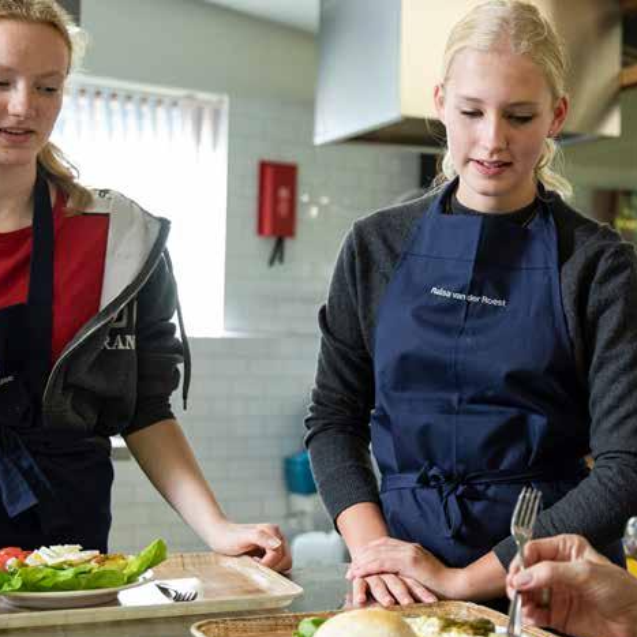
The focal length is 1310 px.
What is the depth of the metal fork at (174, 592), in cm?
194.8
